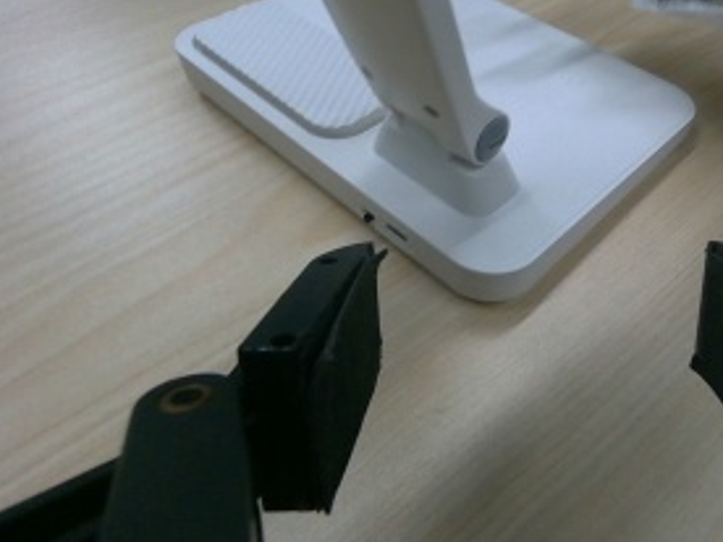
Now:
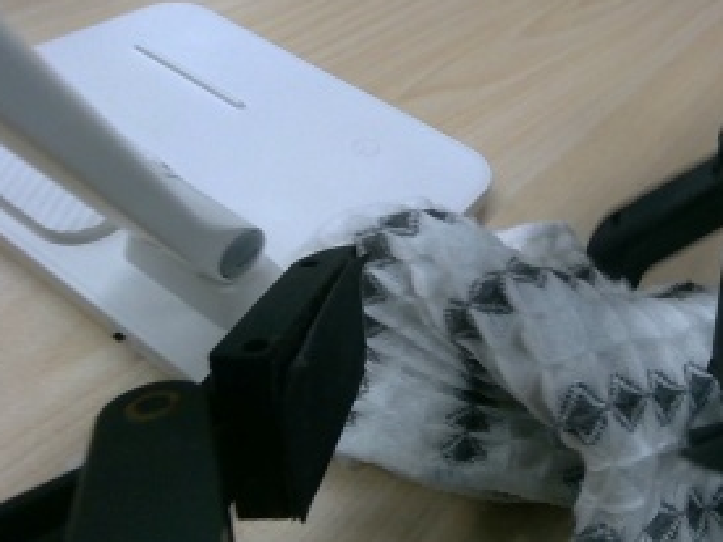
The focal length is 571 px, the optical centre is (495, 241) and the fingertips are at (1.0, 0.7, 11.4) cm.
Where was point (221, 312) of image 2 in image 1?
[459, 198]
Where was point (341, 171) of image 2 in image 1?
[555, 98]
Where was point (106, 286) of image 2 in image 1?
[361, 173]
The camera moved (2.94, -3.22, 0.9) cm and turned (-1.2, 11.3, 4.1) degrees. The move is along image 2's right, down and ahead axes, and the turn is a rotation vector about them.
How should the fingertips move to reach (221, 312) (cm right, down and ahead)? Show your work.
In image 1: (459, 198)
Lens distortion: small
Without the rotation = (459, 198) rotated by (1.2, -11.3, -4.1) degrees = (339, 191)
Parallax in y = 191 − 312 = -121 px
Pixels from centre = 191 − 241 = -50 px
Depth = (focal length × move down − pixels from centre × move ahead) / parallax = (571 × (-3.22) − (-50) × 0.9) / (-121) = (-1838.62 − (-45)) / (-121) = -1793.62 / (-121) = 14.8 cm
Right of the camera = (x − centre x) × depth / focal length = (221 − 495) × 14.8 / 571 = -7.1 cm
Down from the camera = (y − centre y) × depth / focal length = (312 − 241) × 14.8 / 571 = 1.8 cm
From the fingertips = (right, down, depth) − fingertips = (-7.1, 1.8, 14.8) − (1.0, 0.7, 11.4) = (-8.1, 1.1, 3.4) cm
Between the fingers? no
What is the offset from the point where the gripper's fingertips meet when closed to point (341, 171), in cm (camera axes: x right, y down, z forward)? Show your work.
In image 1: (555, 98)
Lens distortion: small
Without the rotation = (555, 98) rotated by (1.2, -11.3, -4.1) degrees = (431, 85)
Parallax in x = 431 − 341 = 90 px
Pixels from centre = 431 − 495 = -64 px
Depth = (focal length × move right − pixels from centre × move ahead) / parallax = (571 × 2.94 − (-64) × 0.9) / 90 = (1678.74 − (-57.6)) / 90 = 1736.34 / 90 = 19.3 cm
Right of the camera = (x − centre x) × depth / focal length = (341 − 495) × 19.3 / 571 = -5.2 cm
Down from the camera = (y − centre y) × depth / focal length = (171 − 241) × 19.3 / 571 = -2.4 cm
From the fingertips = (right, down, depth) − fingertips = (-5.2, -2.4, 19.3) − (1.0, 0.7, 11.4) = (-6.2, -3.1, 7.9) cm
Between the fingers? no
